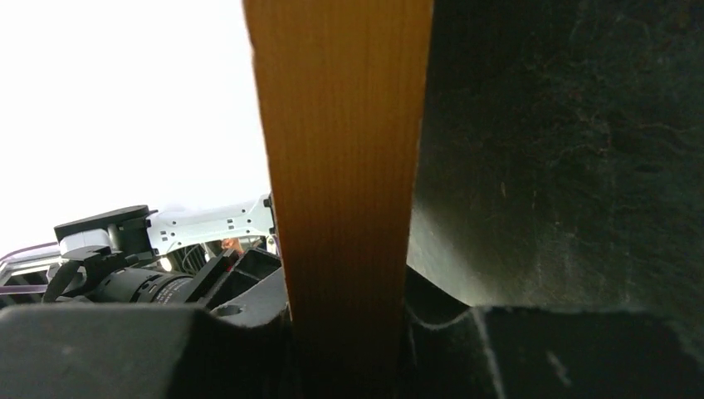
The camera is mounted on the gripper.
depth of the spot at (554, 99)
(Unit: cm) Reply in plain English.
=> The spot at (554, 99) has a depth from the camera of 10.4 cm.
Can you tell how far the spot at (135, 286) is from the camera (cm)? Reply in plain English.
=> The distance from the camera to the spot at (135, 286) is 29.2 cm.
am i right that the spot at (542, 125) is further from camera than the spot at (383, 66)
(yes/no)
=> Yes.
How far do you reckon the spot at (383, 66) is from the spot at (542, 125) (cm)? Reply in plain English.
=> From the spot at (383, 66) to the spot at (542, 125) it is 8.0 cm.
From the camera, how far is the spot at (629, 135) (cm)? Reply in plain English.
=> Seen from the camera, the spot at (629, 135) lies at a depth of 8.2 cm.
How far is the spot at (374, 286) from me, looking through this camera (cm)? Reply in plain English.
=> From the look of it, the spot at (374, 286) is 7.6 cm from the camera.
